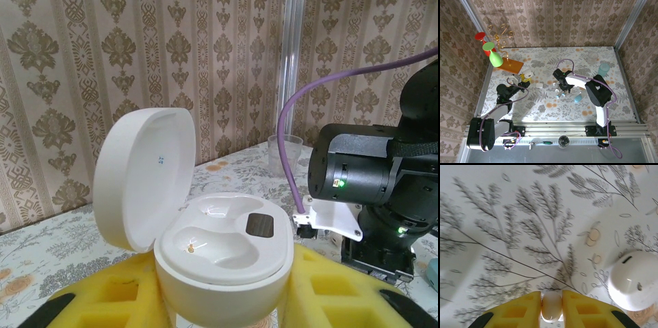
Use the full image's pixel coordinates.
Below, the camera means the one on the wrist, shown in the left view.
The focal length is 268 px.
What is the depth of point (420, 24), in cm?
62.9
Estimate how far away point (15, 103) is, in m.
0.426
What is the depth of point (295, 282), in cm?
6.4
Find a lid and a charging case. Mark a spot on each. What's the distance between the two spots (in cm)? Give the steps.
Lid: at (140, 177), depth ~ 7.9 cm
Charging case: at (226, 264), depth ~ 6.8 cm
Gap in the image plane ~ 3.3 cm
Depth gap = 7.9 - 6.8 = 1.1 cm
Distance = sqrt(gap in the image plane**2 + depth gap**2) = sqrt(3.3**2 + 1.1**2) = 3.5 cm
